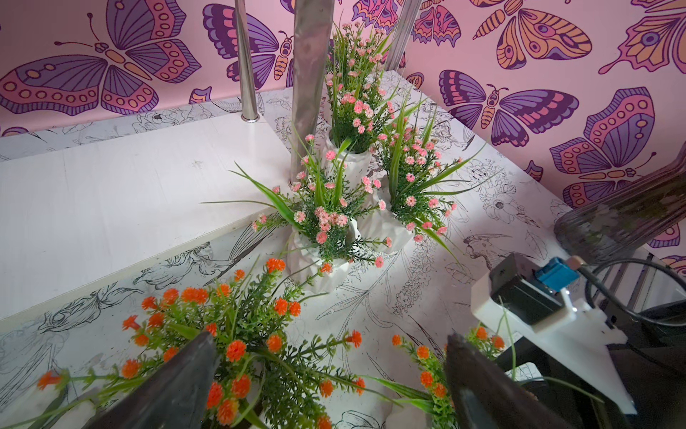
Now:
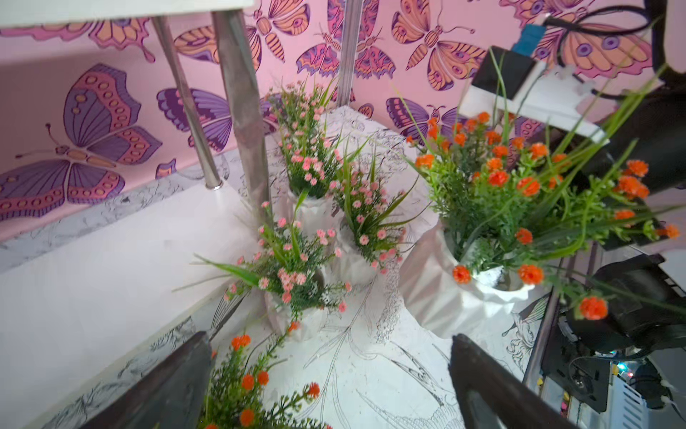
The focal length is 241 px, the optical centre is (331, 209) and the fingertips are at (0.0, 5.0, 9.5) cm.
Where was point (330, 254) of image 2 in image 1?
[373, 205]
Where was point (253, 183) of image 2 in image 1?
[300, 113]
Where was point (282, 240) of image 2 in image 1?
[323, 179]
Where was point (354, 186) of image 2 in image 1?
[407, 143]
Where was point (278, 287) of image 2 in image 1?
[311, 227]
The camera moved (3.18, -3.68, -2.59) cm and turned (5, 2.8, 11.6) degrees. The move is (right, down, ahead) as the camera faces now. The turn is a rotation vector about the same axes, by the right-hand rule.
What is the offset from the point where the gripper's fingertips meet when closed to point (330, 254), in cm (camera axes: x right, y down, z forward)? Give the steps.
In image 1: (373, 205)
Lens distortion: small, but non-square pixels can throw off triangulation
Estimated depth: about 27.5 cm
Right of the camera: about -0.2 cm
Down from the camera: about 4.8 cm
Offset = (right, down, depth) - fingertips = (-0.2, 4.8, 27.5) - (0.0, 5.0, 9.5) = (-0.2, -0.2, 18.0) cm
Between the fingers? no
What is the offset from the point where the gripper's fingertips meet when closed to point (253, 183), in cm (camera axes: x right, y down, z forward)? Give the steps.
In image 1: (300, 113)
Lens distortion: small, but non-square pixels can throw off triangulation
Estimated depth: about 29.3 cm
Right of the camera: about -9.5 cm
Down from the camera: about -3.0 cm
Offset = (right, down, depth) - fingertips = (-9.5, -3.0, 29.3) - (0.0, 5.0, 9.5) = (-9.5, -8.0, 19.8) cm
Between the fingers? no
